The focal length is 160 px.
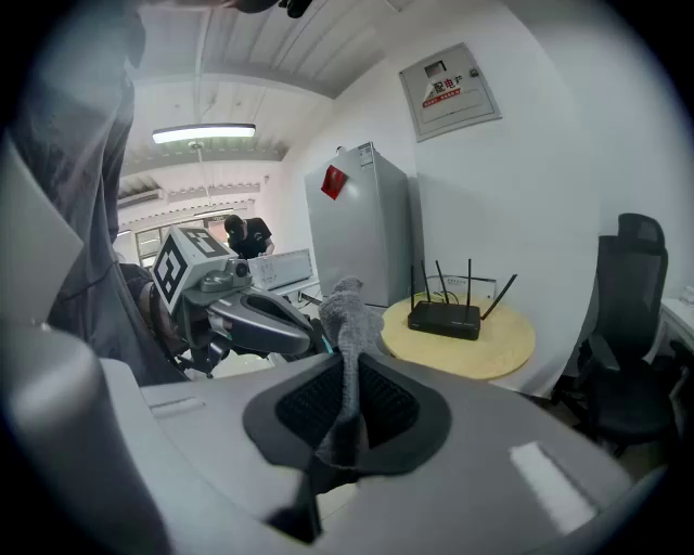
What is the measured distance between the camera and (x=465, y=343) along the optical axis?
431mm

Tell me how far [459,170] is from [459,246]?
15.81 inches

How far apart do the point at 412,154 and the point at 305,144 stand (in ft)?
6.00

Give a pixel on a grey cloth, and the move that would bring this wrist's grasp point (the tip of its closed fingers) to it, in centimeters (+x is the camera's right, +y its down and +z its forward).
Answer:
[348, 320], offset (0.6, -2.2, 0.2)

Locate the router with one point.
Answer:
(445, 318)

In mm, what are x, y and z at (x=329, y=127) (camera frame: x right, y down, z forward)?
(-256, -1836, 1633)

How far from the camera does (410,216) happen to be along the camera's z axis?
1139 mm

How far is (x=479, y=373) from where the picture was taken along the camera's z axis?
31.3cm

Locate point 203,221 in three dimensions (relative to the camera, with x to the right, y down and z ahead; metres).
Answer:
(-4.701, -1.692, 4.101)

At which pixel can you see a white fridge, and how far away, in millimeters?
(363, 222), 803 millimeters

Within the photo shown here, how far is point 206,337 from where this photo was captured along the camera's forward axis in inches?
6.77

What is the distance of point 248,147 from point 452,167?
10.414 ft

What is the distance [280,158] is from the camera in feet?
8.51

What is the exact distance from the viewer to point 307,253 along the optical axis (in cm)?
133.0

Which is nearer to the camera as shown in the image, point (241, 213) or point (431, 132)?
point (431, 132)

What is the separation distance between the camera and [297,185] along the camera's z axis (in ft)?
7.79

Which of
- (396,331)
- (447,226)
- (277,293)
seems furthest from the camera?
(277,293)

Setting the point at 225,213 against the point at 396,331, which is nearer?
the point at 396,331

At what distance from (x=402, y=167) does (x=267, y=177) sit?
3513mm

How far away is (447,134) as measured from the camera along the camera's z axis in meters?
0.64
